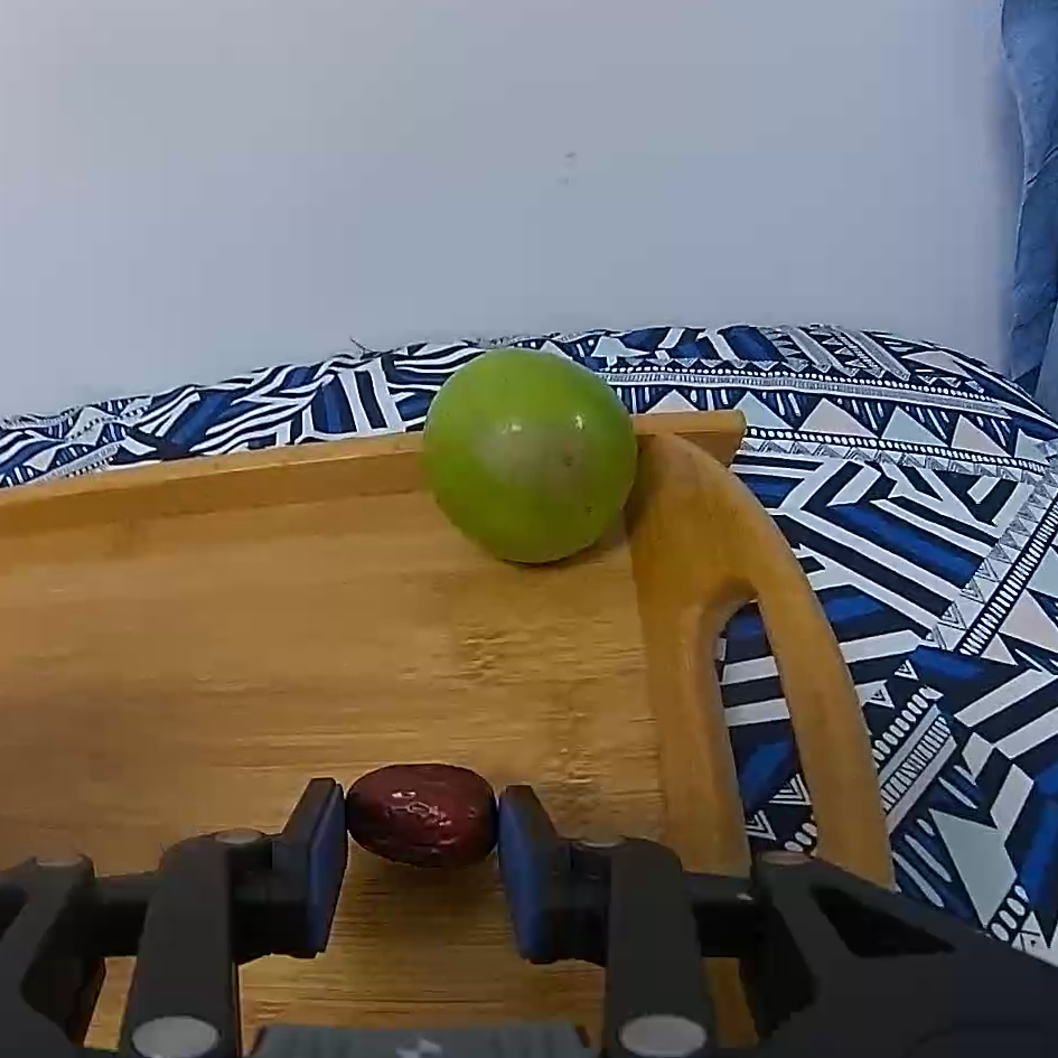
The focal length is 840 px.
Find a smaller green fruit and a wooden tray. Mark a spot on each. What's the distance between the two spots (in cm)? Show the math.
Smaller green fruit: at (529, 451), depth ≈ 20.6 cm
Wooden tray: at (118, 664), depth ≈ 23.4 cm
Difference across the image ≈ 12.9 cm
Depth difference = 23.4 - 20.6 = 2.8 cm
Distance = √(difference across the image² + depth difference²) = √(12.9² + 2.8²) = 13.2 cm
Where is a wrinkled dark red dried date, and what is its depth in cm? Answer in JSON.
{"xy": [429, 815], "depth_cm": 13.8}
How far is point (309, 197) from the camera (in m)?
0.380
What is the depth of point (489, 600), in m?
0.229
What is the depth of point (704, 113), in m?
0.338
